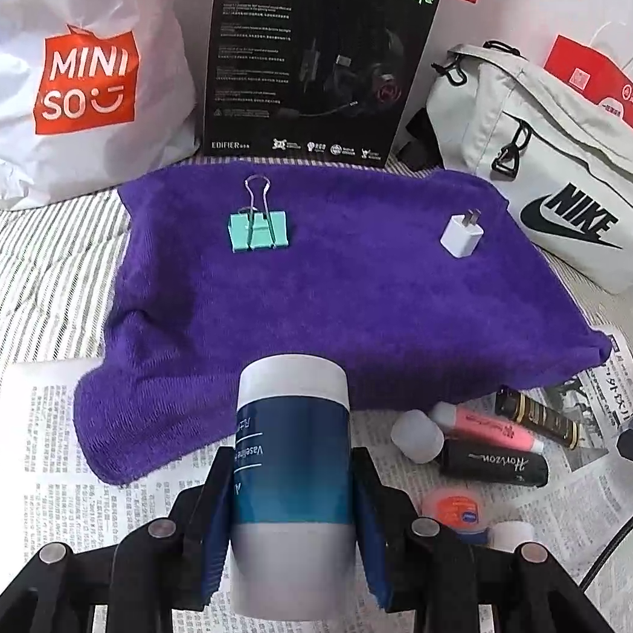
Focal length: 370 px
the black box @ (316, 46) is the destination; in depth from the camera, the blue label @ (292, 449) goes farther
In this picture, the black box @ (316, 46) is positioned, with respect to the white charger plug @ (464, 231), to the left.
Judged by distance to the camera, the blue label @ (292, 449) versus the white charger plug @ (464, 231) is closer.
